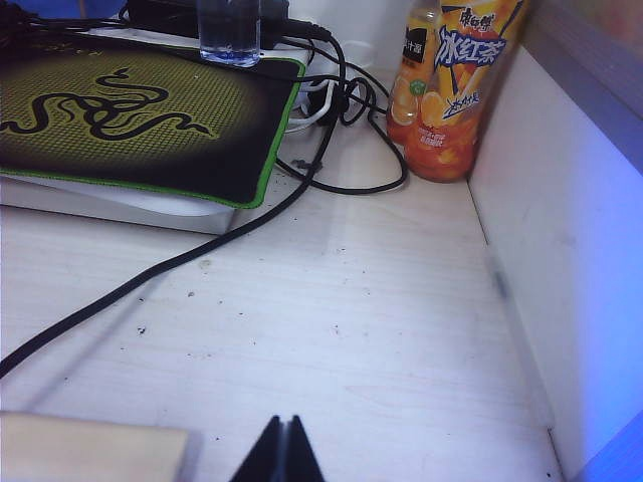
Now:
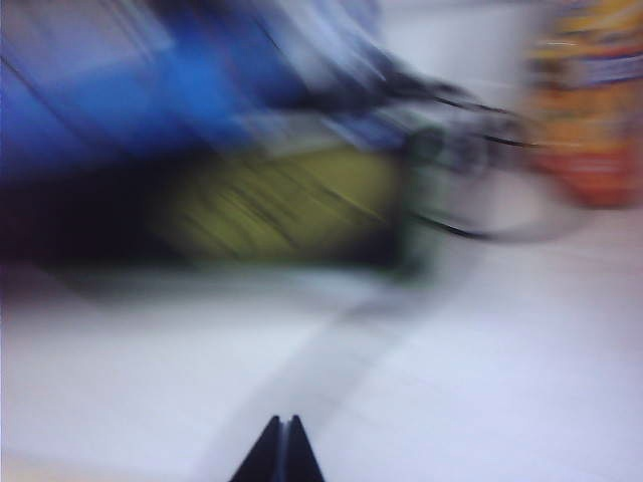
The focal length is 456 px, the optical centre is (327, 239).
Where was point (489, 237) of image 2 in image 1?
[324, 184]
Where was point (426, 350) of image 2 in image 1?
[242, 282]
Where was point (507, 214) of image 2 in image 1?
[344, 166]
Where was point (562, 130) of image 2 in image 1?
[406, 97]
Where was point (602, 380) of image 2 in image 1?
[394, 324]
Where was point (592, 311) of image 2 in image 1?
[397, 265]
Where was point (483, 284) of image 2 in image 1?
[310, 227]
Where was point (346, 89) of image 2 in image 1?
out of view
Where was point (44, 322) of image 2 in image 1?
out of view
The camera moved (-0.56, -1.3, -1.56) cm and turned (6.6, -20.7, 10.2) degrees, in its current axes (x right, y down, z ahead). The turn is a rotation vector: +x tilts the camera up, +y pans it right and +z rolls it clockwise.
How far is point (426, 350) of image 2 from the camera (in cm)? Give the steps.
Same point in image 1: (242, 282)
Lens distortion: small
With the camera's turn undone = (242, 282) rotated by (-6.6, 20.7, -10.2) degrees = (422, 336)
Parallax in y = 336 − 350 = -14 px
Pixels from centre = 336 − 239 = 97 px
Depth = (focal length × move down − pixels from centre × move ahead) / parallax = (456 × (-1.3) − 97 × (-1.56)) / (-14) = (-592.8 − (-151.32)) / (-14) = -441.48 / (-14) = 31.5 cm
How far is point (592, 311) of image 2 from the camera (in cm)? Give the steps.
Same point in image 1: (397, 265)
Lens distortion: small
With the camera's turn undone = (397, 265) rotated by (-6.6, 20.7, -10.2) degrees = (595, 295)
Parallax in y = 295 − 311 = -16 px
Pixels from centre = 295 − 239 = 56 px
Depth = (focal length × move down − pixels from centre × move ahead) / parallax = (456 × (-1.3) − 56 × (-1.56)) / (-16) = (-592.8 − (-87.36)) / (-16) = -505.44 / (-16) = 31.6 cm
